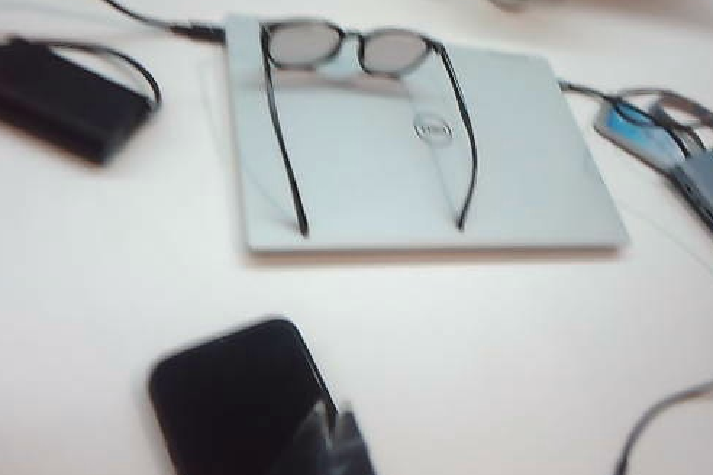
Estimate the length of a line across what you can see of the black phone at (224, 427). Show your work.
Real size ≈ 8.0 cm
Opposite edges: (168, 450), (325, 389)
Apparent size = √((325 − 168)² + (450 − 389)²) = 168 px
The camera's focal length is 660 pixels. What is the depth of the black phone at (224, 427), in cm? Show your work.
Distance from the camera = focal length × real size ÷ apparent size = 660 × 8.0 ÷ 168 = 31.4 cm
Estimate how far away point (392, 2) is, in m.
0.604
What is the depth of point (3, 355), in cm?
31.1
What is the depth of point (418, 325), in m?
0.407
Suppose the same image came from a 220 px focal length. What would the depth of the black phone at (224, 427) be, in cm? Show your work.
Distance from the camera = focal length × real size ÷ apparent size = 220 × 8.0 ÷ 168 = 10.5 cm
